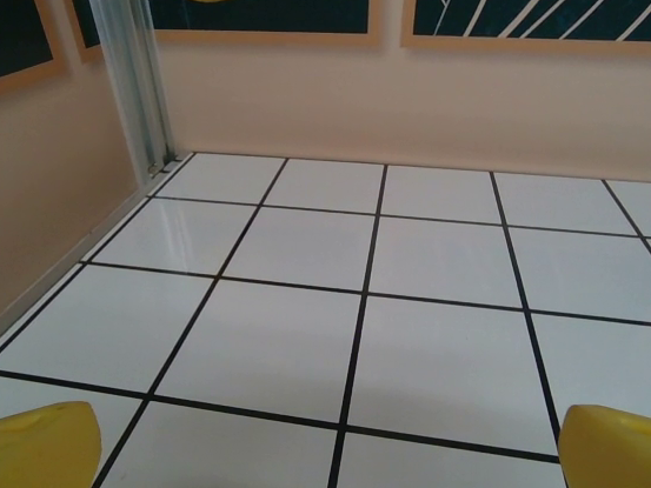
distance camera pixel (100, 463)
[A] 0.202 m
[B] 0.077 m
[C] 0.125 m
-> [A]
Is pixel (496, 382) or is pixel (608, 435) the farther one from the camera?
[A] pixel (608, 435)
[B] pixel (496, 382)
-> [B]
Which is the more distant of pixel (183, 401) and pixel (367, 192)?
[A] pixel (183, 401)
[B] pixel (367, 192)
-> [B]
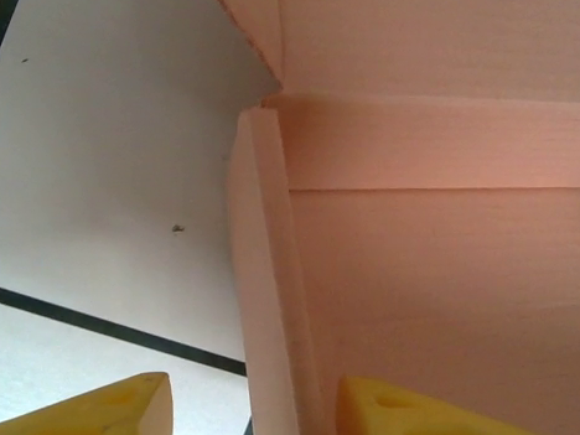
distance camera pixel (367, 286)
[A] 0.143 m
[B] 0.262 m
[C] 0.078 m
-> [A]
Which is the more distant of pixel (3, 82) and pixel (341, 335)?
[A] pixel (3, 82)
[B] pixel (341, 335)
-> [B]
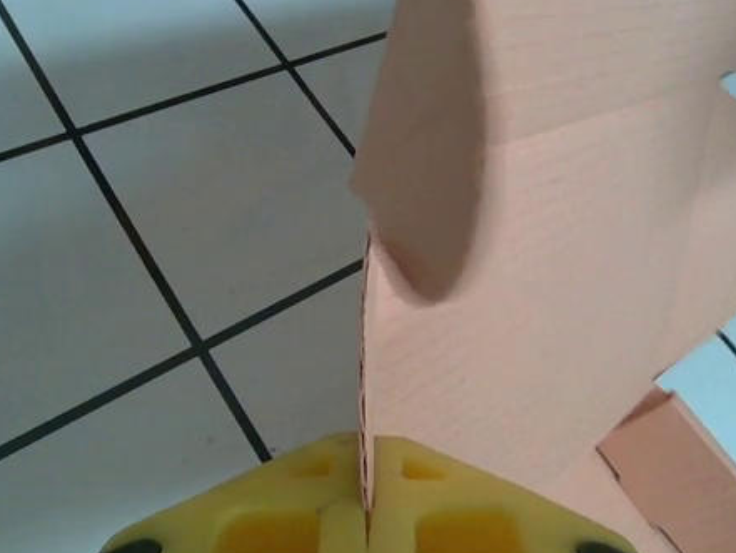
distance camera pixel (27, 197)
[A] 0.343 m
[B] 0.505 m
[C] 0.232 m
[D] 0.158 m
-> [C]
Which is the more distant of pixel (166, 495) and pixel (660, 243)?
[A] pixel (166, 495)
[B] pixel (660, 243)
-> [A]
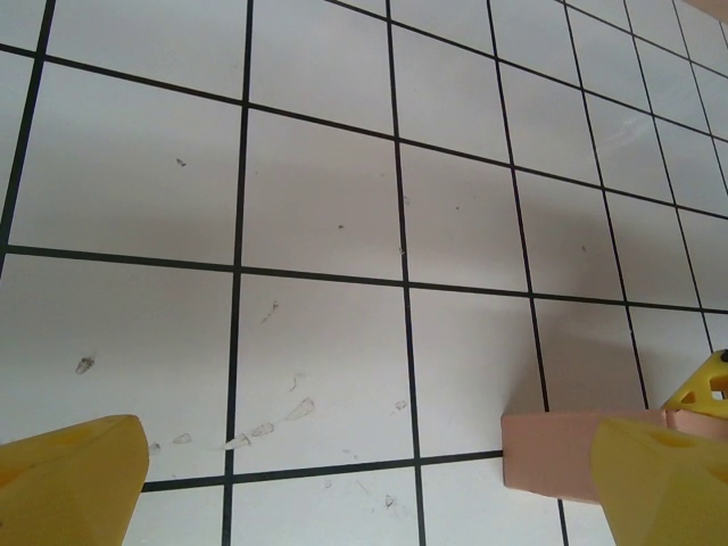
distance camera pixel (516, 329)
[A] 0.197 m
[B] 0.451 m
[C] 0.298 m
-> [C]
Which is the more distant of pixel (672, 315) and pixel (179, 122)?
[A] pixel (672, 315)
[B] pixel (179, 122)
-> [A]
